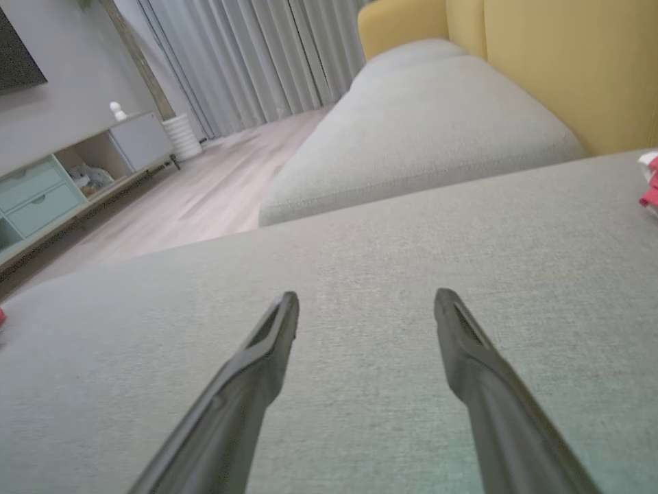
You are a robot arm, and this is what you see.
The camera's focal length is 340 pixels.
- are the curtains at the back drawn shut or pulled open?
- the grey curtains are drawn shut.
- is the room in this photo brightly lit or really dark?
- it's fairly bright, with soft, even light across the room.
- Need depth of the point at <473, 392> from the camera. Give it in cm. Tell me briefly.
- Depth: 7 centimeters.
- Which has more distance from the camera: the low cabinet @ <25, 199> or the point at <494, 108>? Tell me briefly.
- The farther one is the low cabinet @ <25, 199>.
- Estimate the camera's range to the point at <135, 215>. Give it in cm. Tell me briefly.
- It's about 230 centimeters away.
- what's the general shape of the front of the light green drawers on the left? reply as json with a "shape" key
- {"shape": "rectangular"}
